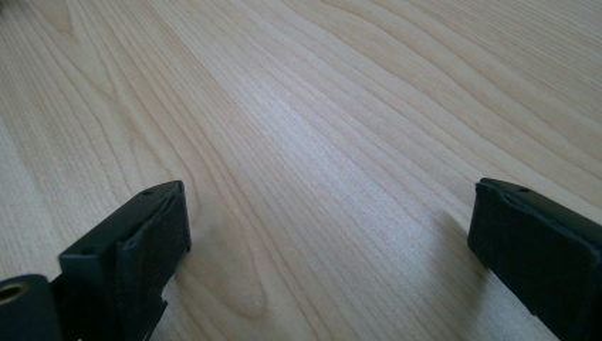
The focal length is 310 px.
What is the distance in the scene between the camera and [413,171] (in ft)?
0.358

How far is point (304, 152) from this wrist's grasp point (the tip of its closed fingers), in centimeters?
1.5

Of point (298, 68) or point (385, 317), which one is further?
point (298, 68)

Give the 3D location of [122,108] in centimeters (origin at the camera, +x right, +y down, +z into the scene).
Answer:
(-7.1, -2.4, 12.2)

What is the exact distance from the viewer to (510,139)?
0.378ft

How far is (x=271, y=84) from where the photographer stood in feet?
0.420

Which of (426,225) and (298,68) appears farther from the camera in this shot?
(298,68)

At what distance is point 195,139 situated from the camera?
0.115m

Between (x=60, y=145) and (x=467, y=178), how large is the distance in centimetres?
14.9

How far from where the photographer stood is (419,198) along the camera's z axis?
0.342ft

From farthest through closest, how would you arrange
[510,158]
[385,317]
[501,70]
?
[501,70] → [510,158] → [385,317]

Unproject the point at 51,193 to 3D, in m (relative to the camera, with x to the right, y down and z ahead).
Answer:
(-0.085, 0.008, 0.105)

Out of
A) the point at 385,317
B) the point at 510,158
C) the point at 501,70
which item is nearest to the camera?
the point at 385,317

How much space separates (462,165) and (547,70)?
6.7 centimetres

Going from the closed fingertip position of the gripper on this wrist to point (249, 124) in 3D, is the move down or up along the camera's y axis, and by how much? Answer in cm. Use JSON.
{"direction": "up", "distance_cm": 2.4}

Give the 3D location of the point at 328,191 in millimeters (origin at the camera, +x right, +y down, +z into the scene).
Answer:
(10, 7, 105)

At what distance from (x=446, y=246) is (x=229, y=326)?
0.228ft

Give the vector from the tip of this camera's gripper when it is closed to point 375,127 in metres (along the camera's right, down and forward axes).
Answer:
(0.020, -0.023, 0.005)

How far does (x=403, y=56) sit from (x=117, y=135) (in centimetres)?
12.2

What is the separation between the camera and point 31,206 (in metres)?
0.103

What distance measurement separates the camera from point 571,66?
5.24 inches

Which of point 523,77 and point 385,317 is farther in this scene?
point 523,77

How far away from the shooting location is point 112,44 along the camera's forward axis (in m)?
0.139

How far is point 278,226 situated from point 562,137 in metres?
0.112

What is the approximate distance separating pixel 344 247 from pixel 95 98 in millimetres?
114

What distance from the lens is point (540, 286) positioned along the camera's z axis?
0.064 m

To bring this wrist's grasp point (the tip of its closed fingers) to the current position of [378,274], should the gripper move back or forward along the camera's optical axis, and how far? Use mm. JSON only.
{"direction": "back", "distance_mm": 20}
